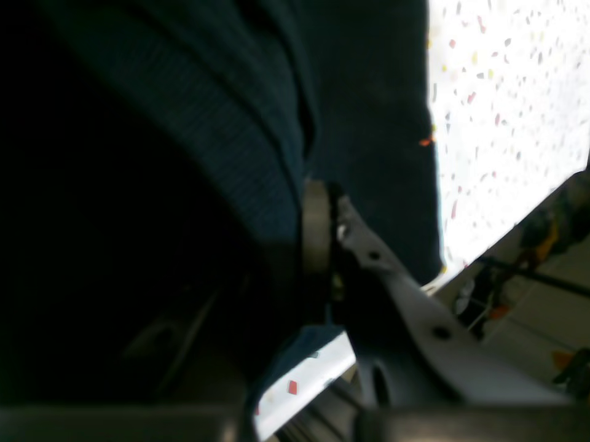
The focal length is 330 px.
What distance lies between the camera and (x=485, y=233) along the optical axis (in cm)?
35.6

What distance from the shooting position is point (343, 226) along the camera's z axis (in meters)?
0.10

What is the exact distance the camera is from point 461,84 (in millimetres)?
292

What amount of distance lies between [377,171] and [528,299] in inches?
114.06

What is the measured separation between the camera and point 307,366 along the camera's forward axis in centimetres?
23.0

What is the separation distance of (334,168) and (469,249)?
0.21 meters

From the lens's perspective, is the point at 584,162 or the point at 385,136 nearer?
the point at 385,136

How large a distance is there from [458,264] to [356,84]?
215 mm

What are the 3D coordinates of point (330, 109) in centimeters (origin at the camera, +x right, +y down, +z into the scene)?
(2.0, -6.4, 19.3)

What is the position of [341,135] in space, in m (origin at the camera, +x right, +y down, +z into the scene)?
(0.028, -0.051, 0.200)

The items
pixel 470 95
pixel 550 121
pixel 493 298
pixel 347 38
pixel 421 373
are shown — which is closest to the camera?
pixel 421 373

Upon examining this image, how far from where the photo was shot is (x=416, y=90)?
0.21m

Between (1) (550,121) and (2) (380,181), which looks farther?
(1) (550,121)

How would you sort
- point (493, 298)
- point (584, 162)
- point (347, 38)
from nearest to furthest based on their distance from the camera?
point (347, 38), point (584, 162), point (493, 298)

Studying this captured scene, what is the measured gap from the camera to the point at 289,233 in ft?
0.33

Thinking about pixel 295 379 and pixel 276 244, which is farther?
pixel 295 379

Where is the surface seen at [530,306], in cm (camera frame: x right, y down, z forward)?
(174.6, 63.7, 239.7)

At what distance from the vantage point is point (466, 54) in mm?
288

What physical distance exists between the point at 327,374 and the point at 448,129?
9.15 inches

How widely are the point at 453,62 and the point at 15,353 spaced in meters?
0.34

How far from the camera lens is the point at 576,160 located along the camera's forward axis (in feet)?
1.66

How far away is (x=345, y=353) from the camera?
9.68 inches

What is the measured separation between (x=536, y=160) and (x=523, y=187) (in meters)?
0.04
